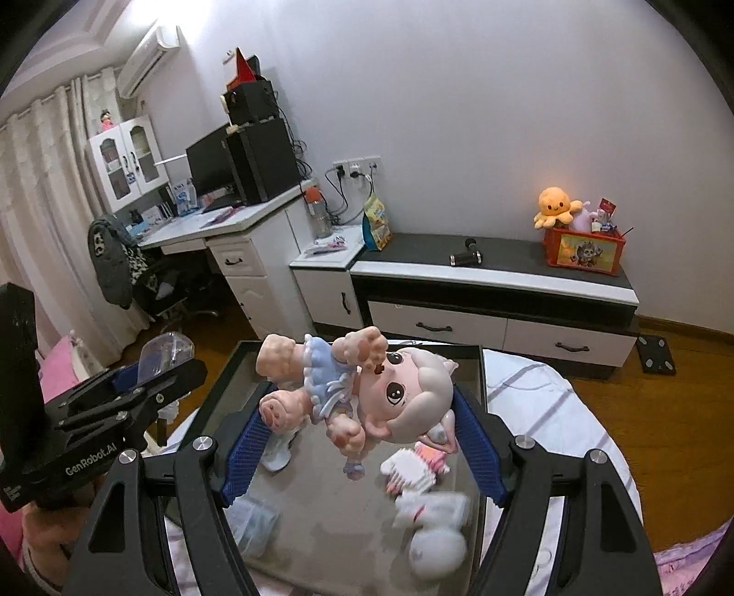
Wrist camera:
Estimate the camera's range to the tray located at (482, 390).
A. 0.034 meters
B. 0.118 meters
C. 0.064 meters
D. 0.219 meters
D
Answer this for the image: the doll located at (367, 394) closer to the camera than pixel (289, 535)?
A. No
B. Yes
B
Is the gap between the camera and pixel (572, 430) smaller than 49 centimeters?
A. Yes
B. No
A
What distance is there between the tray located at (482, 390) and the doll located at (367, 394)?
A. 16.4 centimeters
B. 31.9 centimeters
A
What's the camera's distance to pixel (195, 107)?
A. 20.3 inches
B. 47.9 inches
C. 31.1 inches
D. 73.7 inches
B
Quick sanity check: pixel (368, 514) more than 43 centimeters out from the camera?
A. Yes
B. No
B
